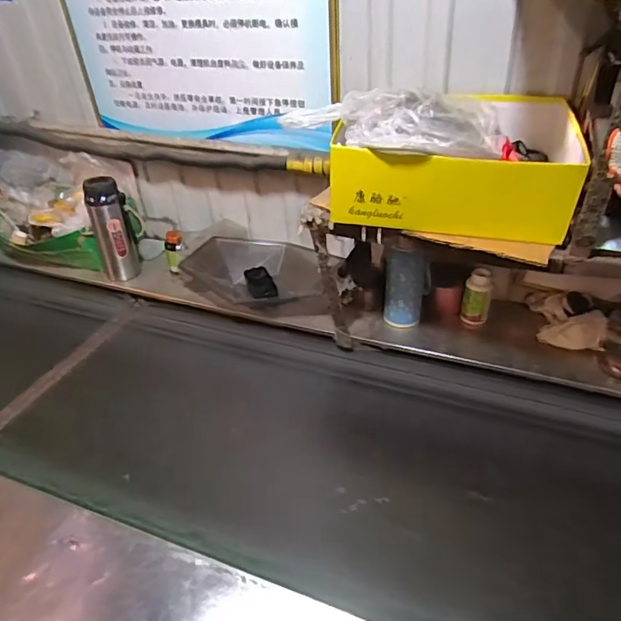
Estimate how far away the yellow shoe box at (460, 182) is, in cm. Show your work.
Opposite edges: (330, 149), (587, 174)
True size: about 40.2 cm
Size in the image = sqrt((587 - 330)^2 + (174 - 149)^2) = 258 px
Focal length: about 500 px
Distance from the camera = focal length * true size / size in the image = 500 * 40.2 / 258 = 77.9 cm
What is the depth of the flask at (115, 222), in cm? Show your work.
Opposite edges: (97, 176), (127, 281)
True size: about 24.5 cm
Size in the image = sqrt((127 - 97)^2 + (281 - 176)^2) = 109 px
Distance from the camera = focal length * true size / size in the image = 500 * 24.5 / 109 = 112.4 cm
